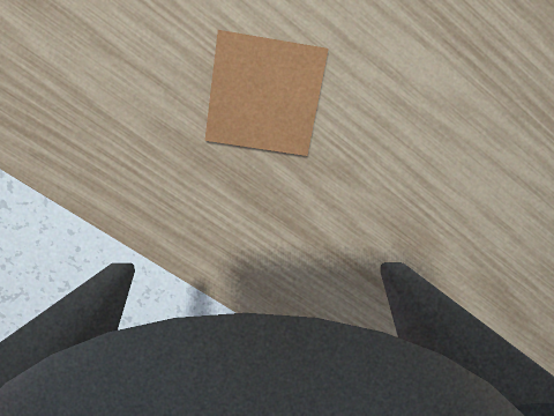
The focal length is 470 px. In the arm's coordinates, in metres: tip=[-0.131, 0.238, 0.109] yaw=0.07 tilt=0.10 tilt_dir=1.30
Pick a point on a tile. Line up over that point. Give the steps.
Tile: pixel (264, 93)
Going straight down, the gripper lands at: (253, 167)
Error right in the picture ≈ 0.005 m
Error up in the picture ≈ 0.034 m
Picture right, in the arm's axes = (cos(yaw), sin(yaw)) = (cos(0.07), sin(0.07)) = (0.998, 0.070)
Picture up, in the arm's axes = (-sin(yaw), cos(yaw)) = (-0.070, 0.998)
Move = error right × picture right + error up × picture up = 0.005 × (0.998, 0.070) + 0.034 × (-0.070, 0.998) = (0.003, 0.034) m
Target = tip + move = (-0.131, 0.238) + (0.003, 0.034) = (-0.128, 0.272) m
Distance to move = √(0.003² + 0.034²) = 0.034 m
Lined up to begin with (within 0.02 m)? 0.034 ≥ 0.02, so no
